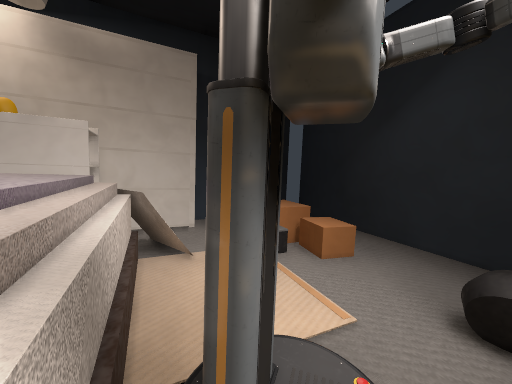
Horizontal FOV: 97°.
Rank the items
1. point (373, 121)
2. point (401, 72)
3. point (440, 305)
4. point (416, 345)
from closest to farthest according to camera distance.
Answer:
point (416, 345) < point (440, 305) < point (401, 72) < point (373, 121)

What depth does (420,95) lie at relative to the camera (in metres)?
2.71

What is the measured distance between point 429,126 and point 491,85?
584mm

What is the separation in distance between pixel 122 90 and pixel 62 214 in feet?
8.86

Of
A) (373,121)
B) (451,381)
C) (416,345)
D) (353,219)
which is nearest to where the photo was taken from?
(451,381)

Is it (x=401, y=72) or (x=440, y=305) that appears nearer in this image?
(x=440, y=305)

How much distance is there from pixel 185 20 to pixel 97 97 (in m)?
1.71

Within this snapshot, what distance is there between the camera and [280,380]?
65.4cm

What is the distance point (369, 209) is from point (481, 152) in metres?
1.41

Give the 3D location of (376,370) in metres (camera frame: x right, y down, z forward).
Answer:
(0.537, 0.796, 1.004)

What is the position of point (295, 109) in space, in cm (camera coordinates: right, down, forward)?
(7.7, -16.1, 44.1)

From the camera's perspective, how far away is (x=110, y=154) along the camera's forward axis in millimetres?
2814

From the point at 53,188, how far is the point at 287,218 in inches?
85.16

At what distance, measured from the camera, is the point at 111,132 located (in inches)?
110.07

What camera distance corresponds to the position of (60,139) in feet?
6.38

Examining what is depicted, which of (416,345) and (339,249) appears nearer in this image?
(416,345)

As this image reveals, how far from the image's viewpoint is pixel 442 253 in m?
2.51

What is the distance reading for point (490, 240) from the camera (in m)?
2.16

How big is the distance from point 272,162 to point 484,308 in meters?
1.46

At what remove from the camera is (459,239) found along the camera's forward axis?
2.38 m

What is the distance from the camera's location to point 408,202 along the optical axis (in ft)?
9.32

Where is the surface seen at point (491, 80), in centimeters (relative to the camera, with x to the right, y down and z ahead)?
(224.8, -106.4, 215.0)

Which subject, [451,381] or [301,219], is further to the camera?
[301,219]
